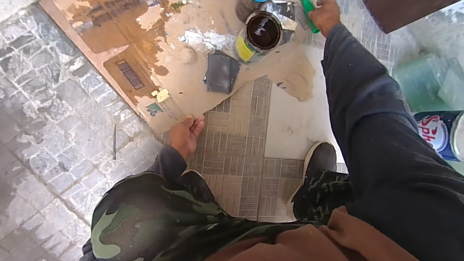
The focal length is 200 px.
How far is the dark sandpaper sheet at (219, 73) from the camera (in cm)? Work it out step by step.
Edge pixels: (218, 54), (217, 92)
Real span ≈ 11.5 cm
Span in the image = √((218 - 217)² + (92 - 54)²) = 38 px
Depth = focal length × real span / span in the image = 200 × 11.5 / 38 = 60.5 cm
